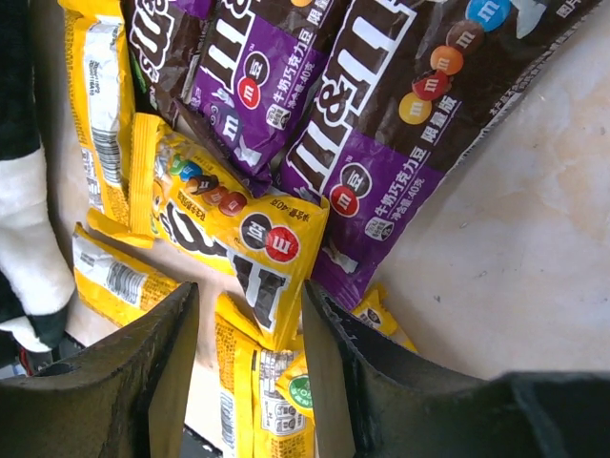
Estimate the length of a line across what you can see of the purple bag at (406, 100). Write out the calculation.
Actual size ≈ 5.1 cm
Edge pixels: (335, 43), (469, 151)
Apparent size = sqrt((469 - 335)^2 + (151 - 43)^2) = 172 px
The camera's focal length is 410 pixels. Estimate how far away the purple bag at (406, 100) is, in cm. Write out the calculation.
Depth = focal length * actual size / apparent size = 410 * 5.1 / 172 = 12.2 cm
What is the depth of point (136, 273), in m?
0.245
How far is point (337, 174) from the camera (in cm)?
13.7
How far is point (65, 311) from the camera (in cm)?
34.8
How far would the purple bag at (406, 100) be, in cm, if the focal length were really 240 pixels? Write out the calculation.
Depth = focal length * actual size / apparent size = 240 * 5.1 / 172 = 7.1 cm
